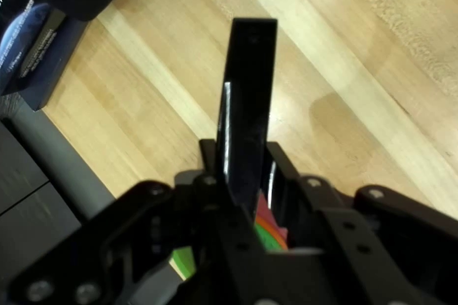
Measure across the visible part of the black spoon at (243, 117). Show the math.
Real size ~ 2.1 cm
Edges: (219, 114), (268, 120)
Size in pixels = sqrt((268 - 219)**2 + (120 - 114)**2) = 49 px
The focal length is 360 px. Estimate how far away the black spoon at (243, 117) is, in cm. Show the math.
Distance = focal length * real size / size in pixels = 360 * 2.1 / 49 = 15.4 cm
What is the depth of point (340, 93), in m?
0.276
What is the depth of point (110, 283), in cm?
8.4
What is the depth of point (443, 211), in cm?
27.1
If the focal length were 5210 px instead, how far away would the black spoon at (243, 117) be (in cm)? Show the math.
Distance = focal length * real size / size in pixels = 5210 * 2.1 / 49 = 223.3 cm
